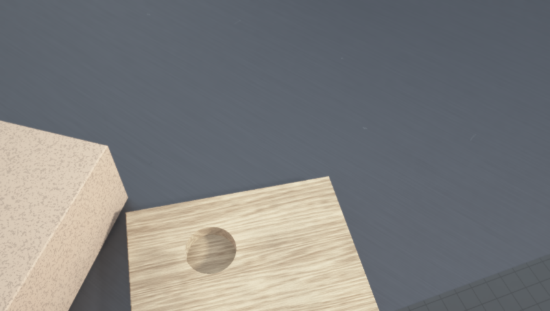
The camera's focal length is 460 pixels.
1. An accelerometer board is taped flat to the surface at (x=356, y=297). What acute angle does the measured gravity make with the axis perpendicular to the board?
About 0 deg
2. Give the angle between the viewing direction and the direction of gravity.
About 37 deg
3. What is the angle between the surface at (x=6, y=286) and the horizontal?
About 0 deg
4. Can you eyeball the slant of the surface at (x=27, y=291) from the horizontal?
About 90 deg
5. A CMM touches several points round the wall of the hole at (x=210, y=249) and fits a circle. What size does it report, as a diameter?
About 36 millimetres
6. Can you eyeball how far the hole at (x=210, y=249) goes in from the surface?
About 13 millimetres
